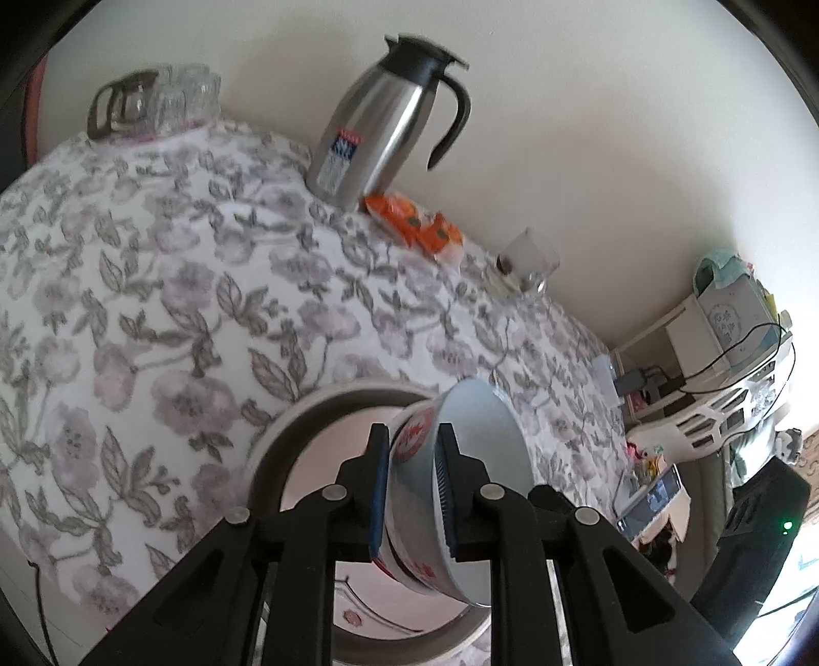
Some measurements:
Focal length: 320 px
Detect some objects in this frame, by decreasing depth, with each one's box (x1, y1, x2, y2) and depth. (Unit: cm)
1. clear glass cup: [484, 227, 560, 301]; 45.4 cm
2. orange snack packet: [418, 212, 463, 256]; 43.7 cm
3. orange snack packet: [364, 194, 421, 247]; 42.0 cm
4. smartphone: [617, 465, 682, 542]; 38.4 cm
5. pink plate: [281, 407, 467, 640]; 17.3 cm

